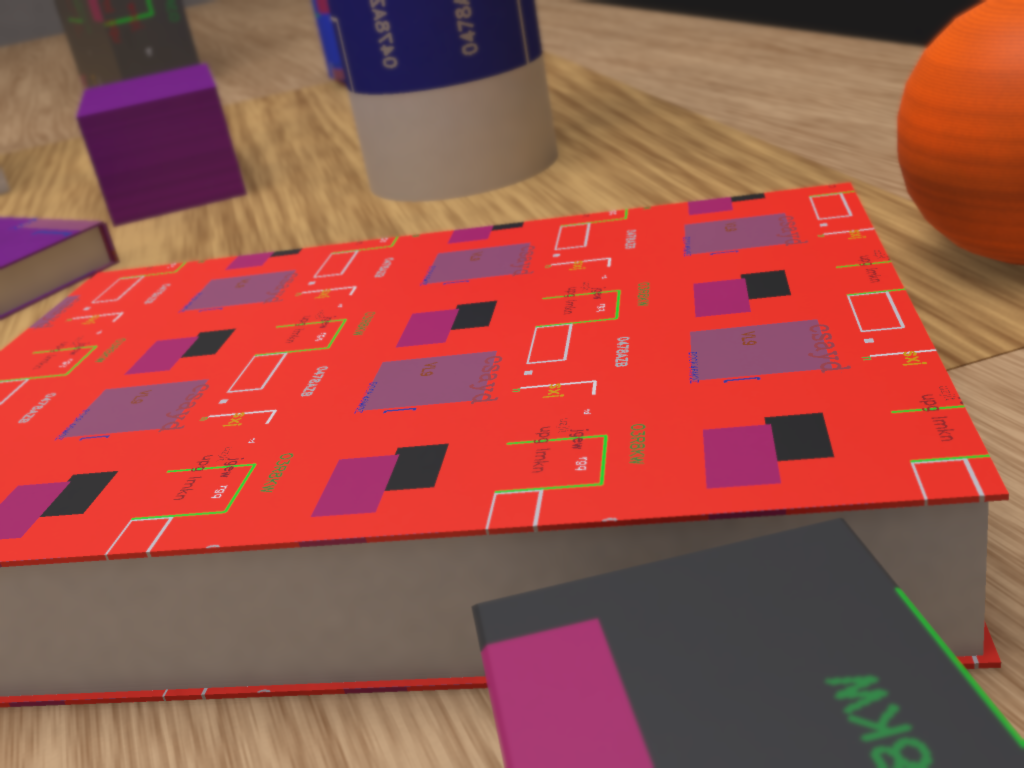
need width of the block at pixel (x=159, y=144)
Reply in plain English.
roughly 0.055 m
